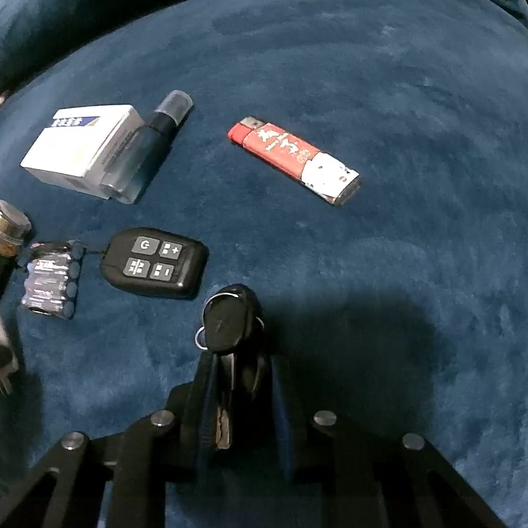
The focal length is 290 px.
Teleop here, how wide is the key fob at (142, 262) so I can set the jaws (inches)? Something like 1.3in.
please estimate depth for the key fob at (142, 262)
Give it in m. Depth: 0.143m.
